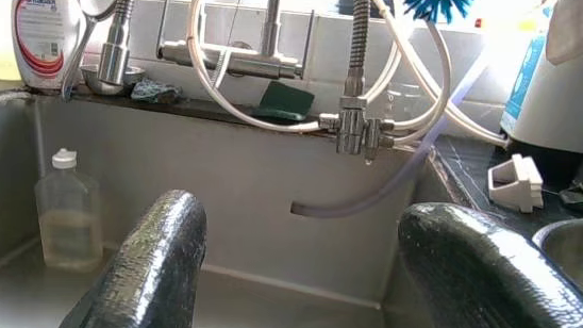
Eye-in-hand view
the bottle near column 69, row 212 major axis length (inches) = 6.8
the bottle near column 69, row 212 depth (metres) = 0.568
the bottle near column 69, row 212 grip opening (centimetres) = 8.2
